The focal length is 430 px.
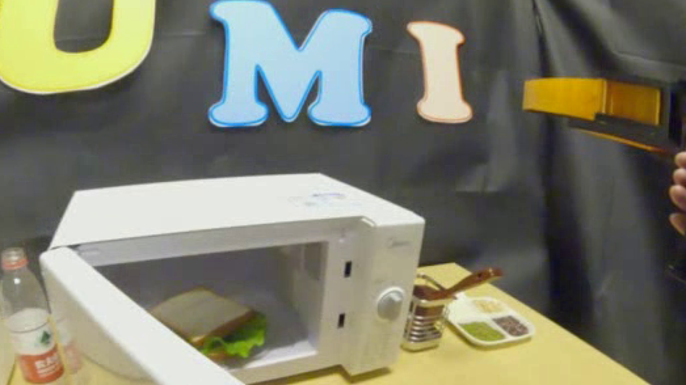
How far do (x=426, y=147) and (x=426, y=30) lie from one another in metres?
0.336

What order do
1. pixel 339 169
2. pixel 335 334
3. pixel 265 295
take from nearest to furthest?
pixel 335 334, pixel 265 295, pixel 339 169

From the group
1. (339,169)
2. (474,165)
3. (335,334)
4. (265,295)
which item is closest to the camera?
(335,334)

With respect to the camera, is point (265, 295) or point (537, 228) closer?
point (265, 295)

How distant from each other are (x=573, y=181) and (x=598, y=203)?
0.314ft

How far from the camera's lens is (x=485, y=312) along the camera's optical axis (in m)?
0.779

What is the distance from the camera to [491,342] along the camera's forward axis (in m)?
0.675

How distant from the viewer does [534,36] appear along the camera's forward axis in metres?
1.095

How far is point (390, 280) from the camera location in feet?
1.715

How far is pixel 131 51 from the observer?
25.50 inches

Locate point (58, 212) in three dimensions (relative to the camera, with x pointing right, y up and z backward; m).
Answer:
(-0.493, -0.017, -0.615)

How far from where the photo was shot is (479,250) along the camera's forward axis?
3.671ft

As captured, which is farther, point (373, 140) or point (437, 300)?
point (373, 140)

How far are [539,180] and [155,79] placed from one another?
3.413 ft

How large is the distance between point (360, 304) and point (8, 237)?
61.5cm

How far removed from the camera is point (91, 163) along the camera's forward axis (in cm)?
64.4

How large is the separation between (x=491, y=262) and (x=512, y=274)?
0.293 ft

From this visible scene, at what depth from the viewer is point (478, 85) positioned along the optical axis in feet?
3.491

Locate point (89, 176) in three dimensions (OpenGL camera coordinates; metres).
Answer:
(-0.438, 0.053, -0.646)

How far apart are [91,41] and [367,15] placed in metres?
0.577

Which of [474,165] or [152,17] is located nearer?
[152,17]

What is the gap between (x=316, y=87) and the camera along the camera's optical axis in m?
0.868

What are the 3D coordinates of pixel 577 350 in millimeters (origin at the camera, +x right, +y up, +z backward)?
(478, -311, -677)
